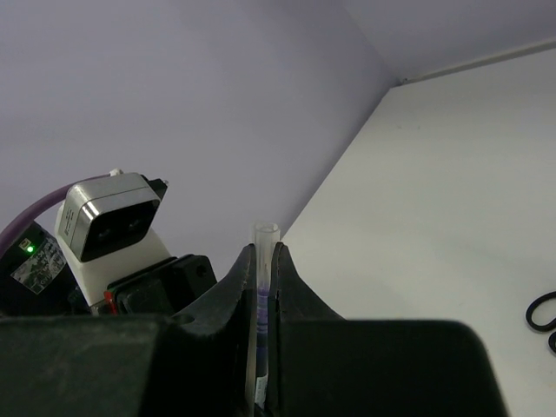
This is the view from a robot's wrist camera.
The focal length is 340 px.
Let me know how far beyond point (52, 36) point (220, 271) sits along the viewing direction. 17.3 cm
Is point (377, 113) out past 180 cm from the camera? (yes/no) no
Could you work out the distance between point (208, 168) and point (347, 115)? 33.9 cm
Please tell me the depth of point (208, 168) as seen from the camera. 68.4 cm
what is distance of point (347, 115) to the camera 78.3 cm
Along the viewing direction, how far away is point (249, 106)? 69.6 cm
